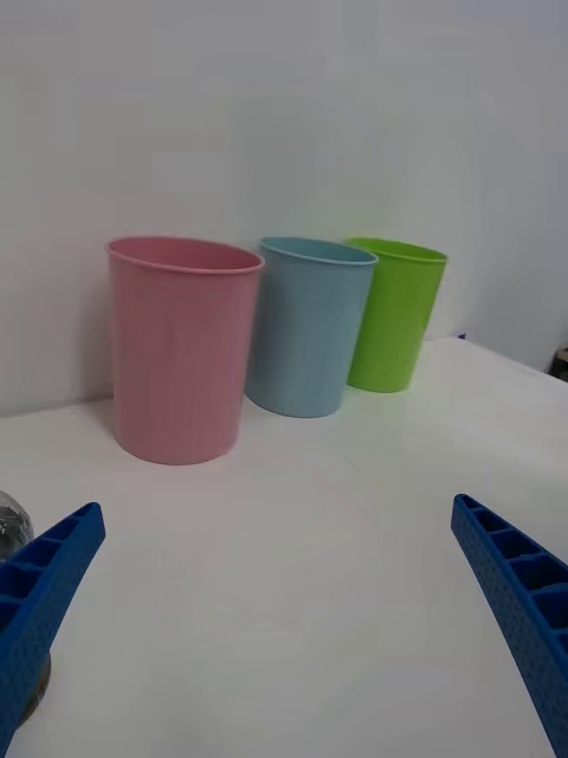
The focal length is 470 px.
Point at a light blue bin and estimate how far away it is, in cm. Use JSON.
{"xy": [310, 309], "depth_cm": 59.0}
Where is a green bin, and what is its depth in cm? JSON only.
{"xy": [402, 290], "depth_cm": 68.7}
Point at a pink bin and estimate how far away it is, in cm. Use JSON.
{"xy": [180, 329], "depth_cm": 45.4}
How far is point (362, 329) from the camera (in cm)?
72.3
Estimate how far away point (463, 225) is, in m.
0.918
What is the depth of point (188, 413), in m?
0.498
